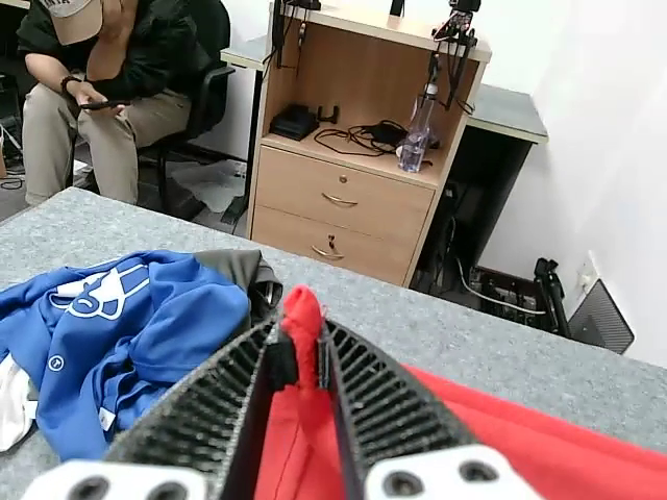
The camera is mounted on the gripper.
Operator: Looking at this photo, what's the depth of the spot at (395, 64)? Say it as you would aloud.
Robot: One hundred thirty-two centimetres
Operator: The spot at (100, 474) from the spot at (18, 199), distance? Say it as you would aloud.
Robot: Two hundred six centimetres
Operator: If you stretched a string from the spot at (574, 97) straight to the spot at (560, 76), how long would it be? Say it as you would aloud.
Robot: Thirteen centimetres
